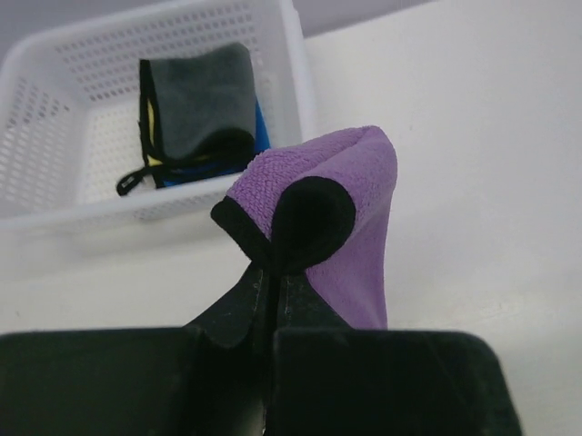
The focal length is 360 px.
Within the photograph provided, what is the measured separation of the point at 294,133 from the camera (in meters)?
0.351

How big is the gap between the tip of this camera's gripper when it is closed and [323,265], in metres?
0.019

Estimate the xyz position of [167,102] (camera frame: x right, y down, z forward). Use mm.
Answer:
(-151, -145, 424)

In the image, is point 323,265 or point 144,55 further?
point 144,55

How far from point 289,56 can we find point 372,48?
0.176 meters

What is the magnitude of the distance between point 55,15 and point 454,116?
1.582 ft

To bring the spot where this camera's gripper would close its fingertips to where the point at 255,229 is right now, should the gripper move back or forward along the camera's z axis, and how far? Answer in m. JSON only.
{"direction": "back", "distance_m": 0.028}

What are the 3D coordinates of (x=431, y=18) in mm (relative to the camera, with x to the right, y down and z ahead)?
(188, -279, 479)

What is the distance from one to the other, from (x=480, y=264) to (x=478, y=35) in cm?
30.9

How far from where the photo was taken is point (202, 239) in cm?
40.1

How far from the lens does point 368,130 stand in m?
0.171

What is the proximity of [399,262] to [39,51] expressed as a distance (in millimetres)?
493

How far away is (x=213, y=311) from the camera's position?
87 mm

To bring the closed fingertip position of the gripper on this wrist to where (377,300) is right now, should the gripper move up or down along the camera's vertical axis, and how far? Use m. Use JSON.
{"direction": "down", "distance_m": 0.021}

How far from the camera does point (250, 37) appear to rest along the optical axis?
1.462ft

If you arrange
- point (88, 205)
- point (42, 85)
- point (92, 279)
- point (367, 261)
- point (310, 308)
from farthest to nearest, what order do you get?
point (42, 85), point (92, 279), point (88, 205), point (367, 261), point (310, 308)

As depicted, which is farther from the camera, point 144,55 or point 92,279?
point 144,55

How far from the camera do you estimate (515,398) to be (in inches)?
11.66

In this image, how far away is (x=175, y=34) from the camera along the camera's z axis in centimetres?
43.7

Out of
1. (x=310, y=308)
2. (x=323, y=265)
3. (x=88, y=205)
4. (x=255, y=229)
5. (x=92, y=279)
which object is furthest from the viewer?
(x=92, y=279)

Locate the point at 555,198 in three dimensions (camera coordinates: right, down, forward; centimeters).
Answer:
(26.5, -2.5, 35.7)

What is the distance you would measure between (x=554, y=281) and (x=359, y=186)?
0.974 feet

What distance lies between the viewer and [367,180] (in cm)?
14.3

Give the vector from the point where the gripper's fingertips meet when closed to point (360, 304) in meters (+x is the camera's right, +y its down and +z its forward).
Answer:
(0.036, 0.021, 0.011)

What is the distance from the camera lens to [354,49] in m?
0.479

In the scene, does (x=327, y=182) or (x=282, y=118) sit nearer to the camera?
(x=327, y=182)

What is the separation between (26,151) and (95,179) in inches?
3.02
